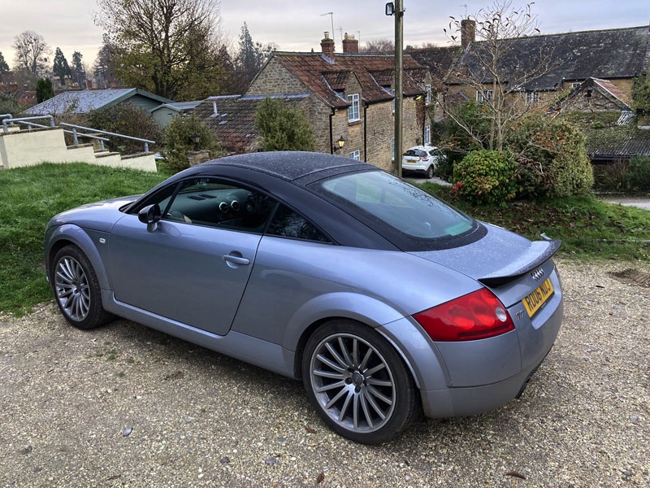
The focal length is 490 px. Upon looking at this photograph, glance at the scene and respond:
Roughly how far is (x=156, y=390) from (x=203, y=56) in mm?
36651

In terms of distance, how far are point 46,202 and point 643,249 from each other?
27.8ft

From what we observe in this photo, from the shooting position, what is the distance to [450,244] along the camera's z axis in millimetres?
2922

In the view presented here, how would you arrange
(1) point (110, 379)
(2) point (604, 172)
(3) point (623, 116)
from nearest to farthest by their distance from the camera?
(1) point (110, 379)
(2) point (604, 172)
(3) point (623, 116)

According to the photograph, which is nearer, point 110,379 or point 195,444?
point 195,444

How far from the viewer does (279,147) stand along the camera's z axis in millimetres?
16375

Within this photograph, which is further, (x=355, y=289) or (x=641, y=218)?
(x=641, y=218)

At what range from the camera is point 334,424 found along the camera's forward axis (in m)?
2.86

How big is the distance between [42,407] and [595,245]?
6774 mm

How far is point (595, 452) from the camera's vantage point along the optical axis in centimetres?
272

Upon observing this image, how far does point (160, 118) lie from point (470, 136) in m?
25.3

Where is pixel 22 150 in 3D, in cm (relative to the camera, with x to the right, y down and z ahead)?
(-658, -202, 1061)

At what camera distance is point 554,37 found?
136ft

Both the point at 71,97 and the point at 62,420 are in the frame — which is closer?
the point at 62,420

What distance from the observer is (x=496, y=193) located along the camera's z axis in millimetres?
8133

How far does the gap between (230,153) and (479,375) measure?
1884 cm

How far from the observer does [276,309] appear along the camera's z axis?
2.92m

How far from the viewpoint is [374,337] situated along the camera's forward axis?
8.41 ft

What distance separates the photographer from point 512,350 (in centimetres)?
249

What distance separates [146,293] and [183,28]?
35.5m

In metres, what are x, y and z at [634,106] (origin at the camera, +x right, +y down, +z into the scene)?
(20.33, -9.03, 31.98)

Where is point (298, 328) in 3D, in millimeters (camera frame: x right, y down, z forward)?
(-154, 490, 2842)

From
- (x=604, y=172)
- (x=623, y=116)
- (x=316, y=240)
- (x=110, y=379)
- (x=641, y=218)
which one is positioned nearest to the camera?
(x=316, y=240)
